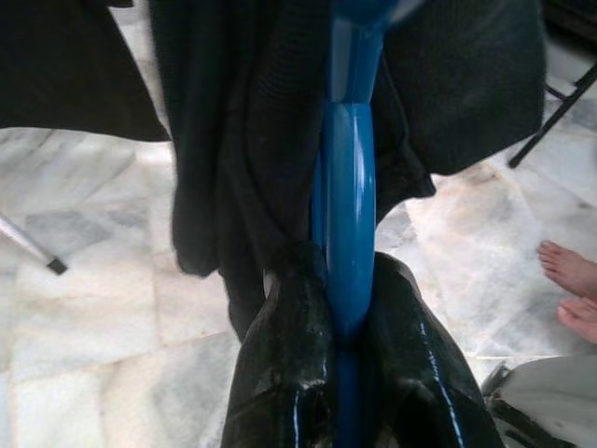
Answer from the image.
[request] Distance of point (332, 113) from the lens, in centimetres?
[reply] 6.9
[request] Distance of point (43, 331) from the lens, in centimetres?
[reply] 75.3
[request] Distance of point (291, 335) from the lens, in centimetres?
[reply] 6.1
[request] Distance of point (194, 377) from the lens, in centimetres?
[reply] 73.5
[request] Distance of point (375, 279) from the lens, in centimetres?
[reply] 7.3
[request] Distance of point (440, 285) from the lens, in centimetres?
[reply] 89.3
